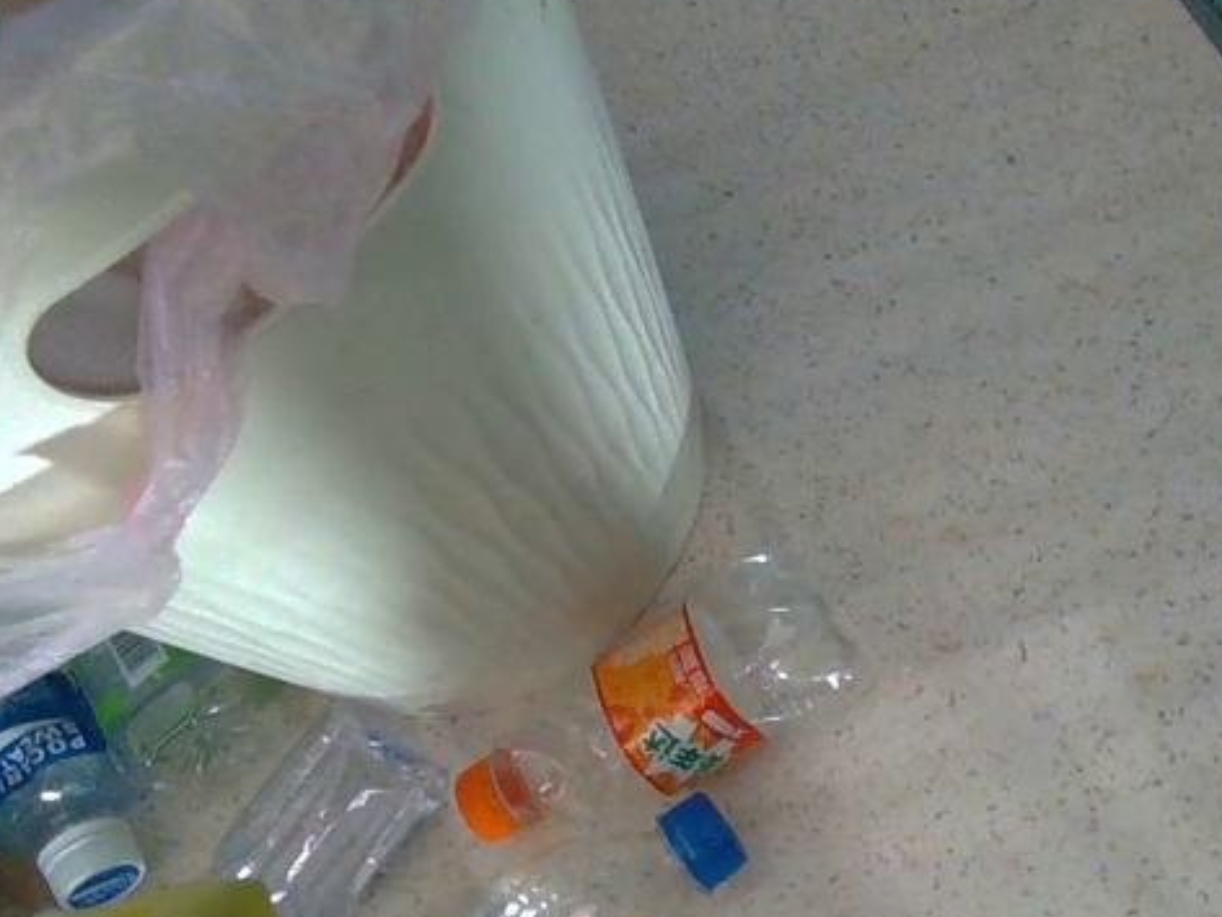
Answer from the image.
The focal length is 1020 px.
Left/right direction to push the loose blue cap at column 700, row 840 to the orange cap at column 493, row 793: left.
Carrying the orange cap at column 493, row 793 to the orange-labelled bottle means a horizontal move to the right in the frame.
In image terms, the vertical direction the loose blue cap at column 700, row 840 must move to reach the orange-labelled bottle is up.
